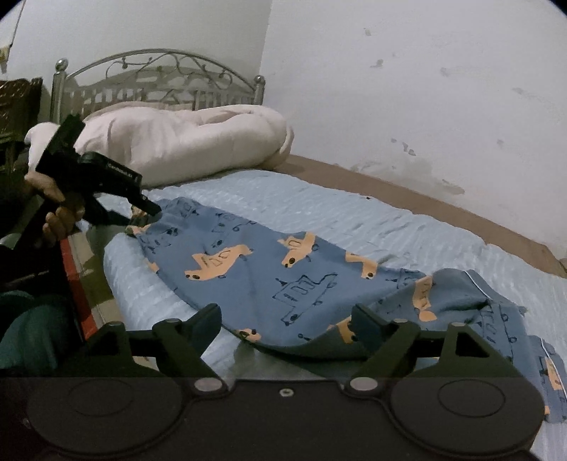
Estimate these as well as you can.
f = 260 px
The surface at <158, 92> — depth? [cm] A rough figure will do. Just the number. 125
Give me the range from the camera to the surface at <347, 153>. [cm] A rough figure will do. Just the number. 152
The pale blue bedspread at <354, 216> is how far from the surface at <369, 232>? [cm] A rough figure will do. Just the number. 7
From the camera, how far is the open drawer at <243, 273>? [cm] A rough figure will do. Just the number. Open drawer not found.
Locate any pants and estimate the distance from the camera (cm). <269, 273>, 23 centimeters
